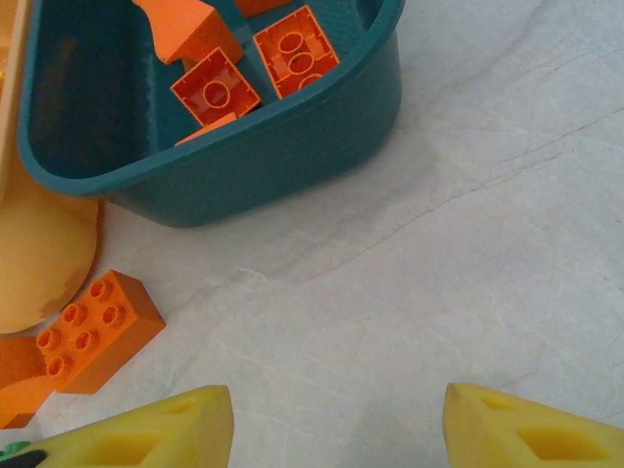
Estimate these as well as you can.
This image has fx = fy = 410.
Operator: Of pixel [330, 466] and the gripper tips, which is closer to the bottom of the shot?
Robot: Pixel [330, 466].
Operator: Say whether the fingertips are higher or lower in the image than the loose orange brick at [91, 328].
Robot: Lower.
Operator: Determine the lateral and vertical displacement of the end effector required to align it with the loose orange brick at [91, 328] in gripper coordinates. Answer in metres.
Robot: Left: 0.107 m / down: 0.038 m.
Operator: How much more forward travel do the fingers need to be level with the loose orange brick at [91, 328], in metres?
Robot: 0.078 m.
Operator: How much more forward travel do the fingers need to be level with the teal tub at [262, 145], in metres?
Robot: 0.080 m.
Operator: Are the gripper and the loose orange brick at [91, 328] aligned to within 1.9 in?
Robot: No.
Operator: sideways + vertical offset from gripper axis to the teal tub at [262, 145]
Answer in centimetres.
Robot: Left: 2.6 cm / up: 4.2 cm.
